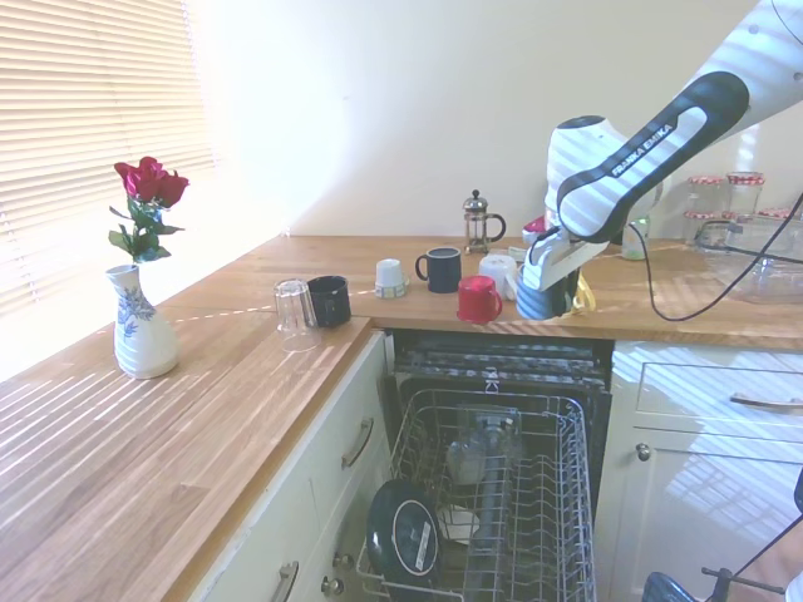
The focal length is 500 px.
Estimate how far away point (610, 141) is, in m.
0.69
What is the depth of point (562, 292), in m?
0.89
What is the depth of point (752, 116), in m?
0.51
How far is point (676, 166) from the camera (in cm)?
55.5
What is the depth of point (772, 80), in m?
0.48
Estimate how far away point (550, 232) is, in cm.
79.2
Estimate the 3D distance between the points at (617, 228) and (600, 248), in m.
0.26
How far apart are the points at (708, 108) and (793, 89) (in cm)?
7.4
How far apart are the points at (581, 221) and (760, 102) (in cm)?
21.7
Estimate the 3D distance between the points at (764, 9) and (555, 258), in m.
0.40
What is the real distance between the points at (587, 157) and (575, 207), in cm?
11.7
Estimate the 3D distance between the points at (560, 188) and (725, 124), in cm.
20.3
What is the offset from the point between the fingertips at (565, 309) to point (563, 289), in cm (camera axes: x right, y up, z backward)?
-1.8, 3.6, 4.7
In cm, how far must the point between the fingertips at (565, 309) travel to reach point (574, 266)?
10.8
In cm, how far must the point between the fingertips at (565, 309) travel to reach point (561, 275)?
11.5
